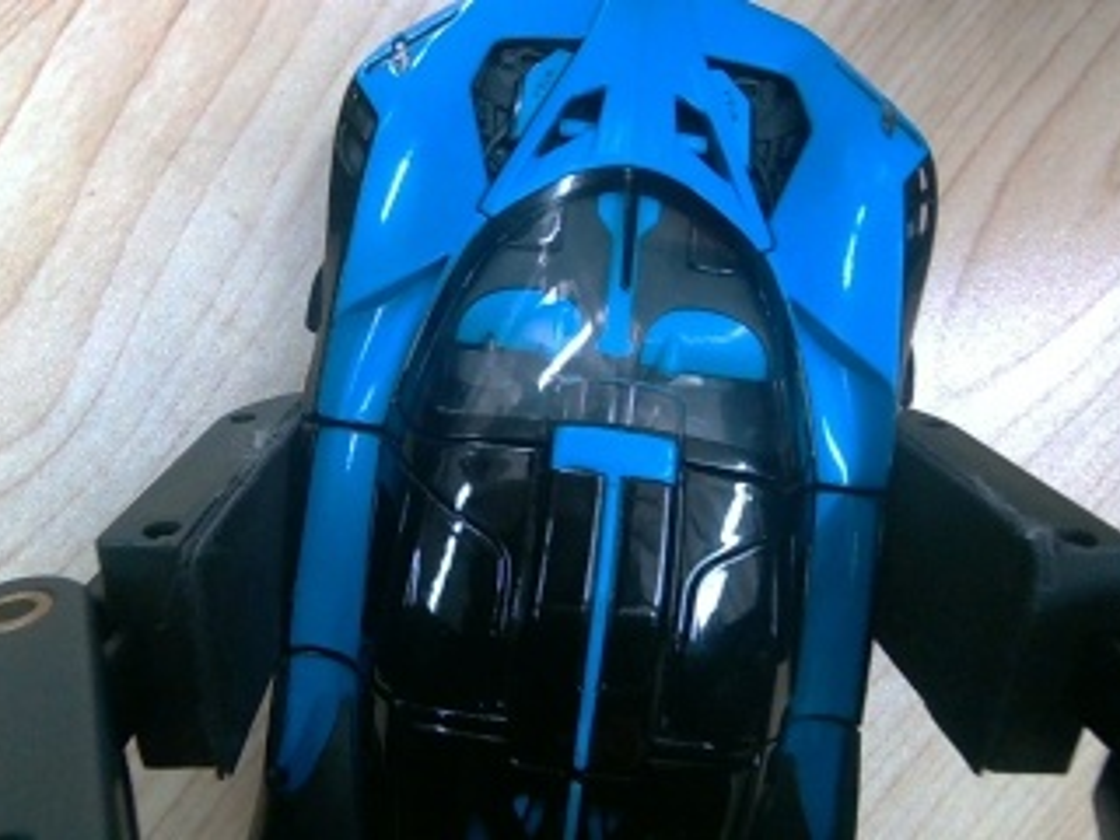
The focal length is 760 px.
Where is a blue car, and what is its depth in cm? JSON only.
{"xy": [614, 302], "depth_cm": 7.4}
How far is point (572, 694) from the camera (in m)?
0.067
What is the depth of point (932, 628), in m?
0.074
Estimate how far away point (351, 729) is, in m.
0.072
